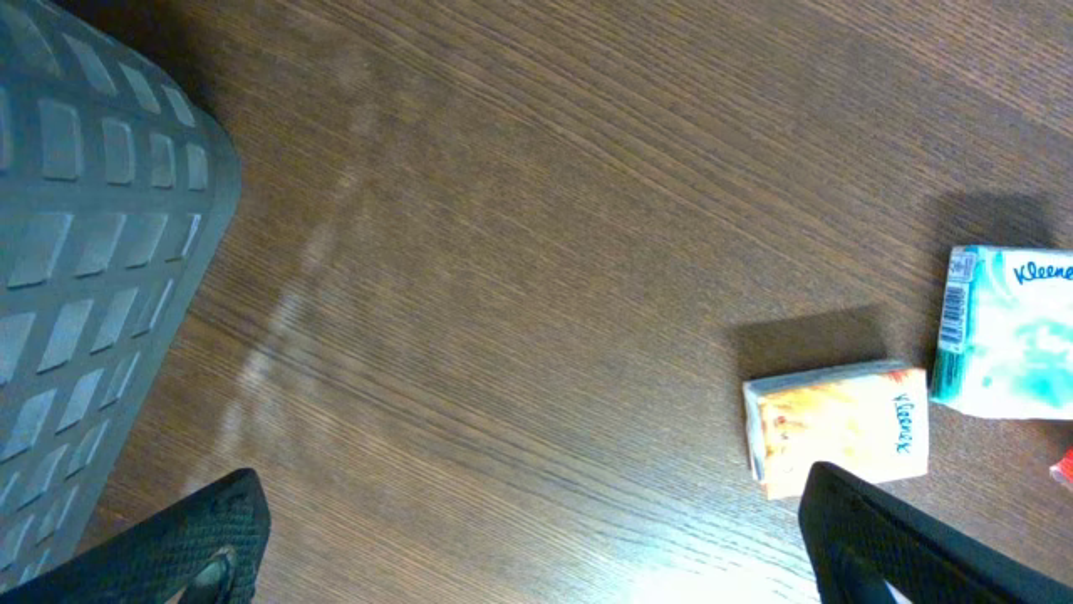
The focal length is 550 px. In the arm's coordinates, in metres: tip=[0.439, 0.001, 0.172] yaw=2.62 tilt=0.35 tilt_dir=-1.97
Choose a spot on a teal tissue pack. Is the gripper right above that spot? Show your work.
Teal tissue pack: at (1003, 359)
Going straight down, the gripper lands at: (552, 332)
Offset right in the picture ~ 0.200 m
Offset up in the picture ~ -0.004 m
Picture right, in the arm's axes = (cos(yaw), sin(yaw)) = (cos(2.62), sin(2.62)) = (-0.867, 0.498)
Picture up, in the arm's axes = (-sin(yaw), cos(yaw)) = (-0.498, -0.867)
Move = offset right * picture right + offset up * picture up = 0.200 * (-0.867, 0.498) + (-0.004) * (-0.498, -0.867) = (-0.171, 0.103) m
Goal = tip + move = (0.439, 0.001) + (-0.171, 0.103) = (0.268, 0.104) m
Length of the move = sqrt((-0.171)**2 + 0.103**2) = 0.200 m
Lined up (within 0.02 m)? 0.200 >= 0.02, so no
